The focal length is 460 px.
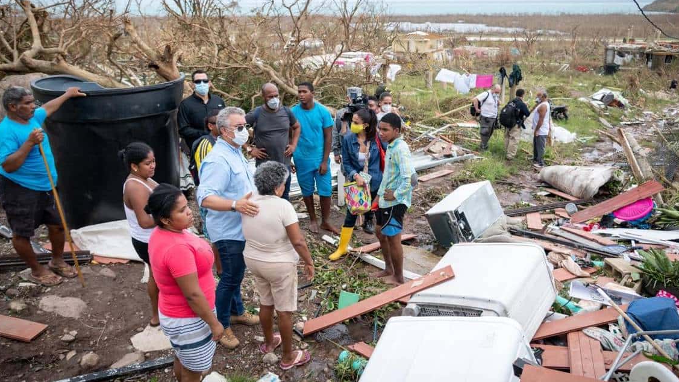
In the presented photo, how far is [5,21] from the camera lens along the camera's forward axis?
26.0ft

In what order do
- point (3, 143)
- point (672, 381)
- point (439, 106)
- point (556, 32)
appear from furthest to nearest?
point (556, 32) → point (439, 106) → point (3, 143) → point (672, 381)

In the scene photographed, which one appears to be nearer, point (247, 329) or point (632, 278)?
point (247, 329)

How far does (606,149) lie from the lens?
1115cm

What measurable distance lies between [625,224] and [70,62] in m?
9.78

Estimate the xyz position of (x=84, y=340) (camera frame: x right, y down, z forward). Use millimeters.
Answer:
(-2068, 1207, 3741)

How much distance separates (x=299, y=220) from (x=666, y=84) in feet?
63.9

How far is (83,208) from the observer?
501 centimetres

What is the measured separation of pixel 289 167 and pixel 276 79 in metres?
3.91

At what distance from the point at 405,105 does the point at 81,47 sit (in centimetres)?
805

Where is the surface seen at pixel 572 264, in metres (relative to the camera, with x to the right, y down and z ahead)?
(2.63, 0.83, 5.22)

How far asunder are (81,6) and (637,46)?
88.1ft

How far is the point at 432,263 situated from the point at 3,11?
8108mm

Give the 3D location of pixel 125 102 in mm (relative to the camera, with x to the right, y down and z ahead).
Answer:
(-2183, -907, 4719)

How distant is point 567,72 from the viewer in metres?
23.0

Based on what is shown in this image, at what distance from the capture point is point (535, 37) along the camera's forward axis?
2523 cm

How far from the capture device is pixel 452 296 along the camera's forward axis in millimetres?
3316

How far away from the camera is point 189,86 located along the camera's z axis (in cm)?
742

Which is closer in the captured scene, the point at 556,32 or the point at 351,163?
the point at 351,163

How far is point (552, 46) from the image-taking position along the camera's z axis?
105 ft

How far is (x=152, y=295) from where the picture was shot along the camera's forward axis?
12.1 ft

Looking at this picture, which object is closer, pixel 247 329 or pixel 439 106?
pixel 247 329

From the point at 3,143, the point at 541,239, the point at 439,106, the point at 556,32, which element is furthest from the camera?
the point at 556,32
